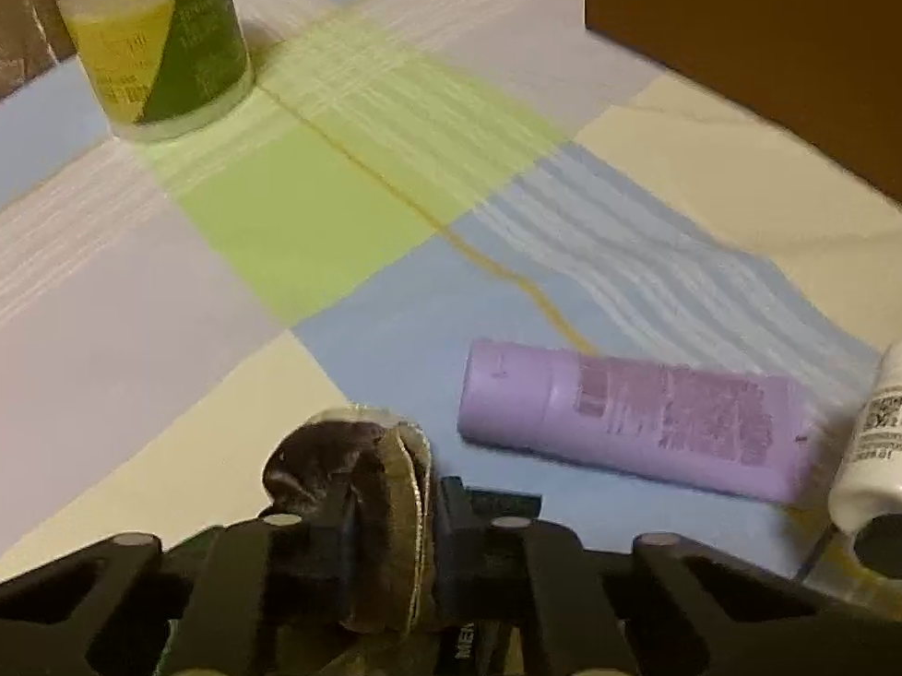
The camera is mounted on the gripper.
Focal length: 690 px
Operator: The purple tube: how wide?
A. 2.0 centimeters B. 3.3 centimeters C. 9.0 centimeters D. 5.5 centimeters
Robot: B
Operator: From the camera, how far is the bottle?
A. 11.4 centimeters B. 5.4 centimeters
Robot: A
Operator: Give an estimate of the distance between the bottle at x=900, y=437 and the checked tablecloth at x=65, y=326.
A. 27.0 centimeters B. 14.7 centimeters
Robot: A
Operator: In this picture, how far from the camera is the purple tube?
A. 30.4 centimeters B. 18.1 centimeters C. 51.1 centimeters
Robot: B
Operator: Pick the farther one: the checked tablecloth or the dark fabric scrunchie.
A. the dark fabric scrunchie B. the checked tablecloth
Robot: B
